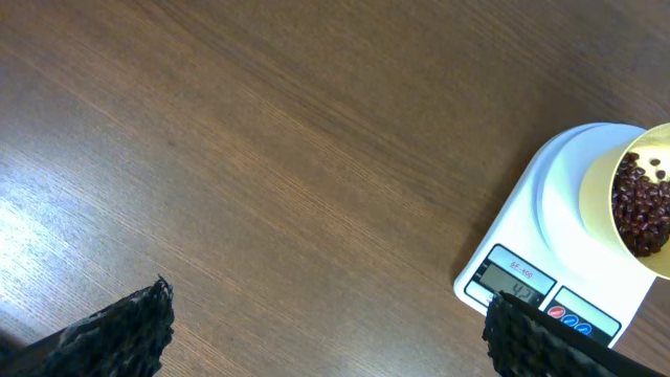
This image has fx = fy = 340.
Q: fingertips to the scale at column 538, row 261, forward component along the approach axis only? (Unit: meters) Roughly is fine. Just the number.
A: 0.18
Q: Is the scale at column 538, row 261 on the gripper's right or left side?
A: right
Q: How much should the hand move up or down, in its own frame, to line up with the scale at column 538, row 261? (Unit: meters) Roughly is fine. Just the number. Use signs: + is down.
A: 0.12
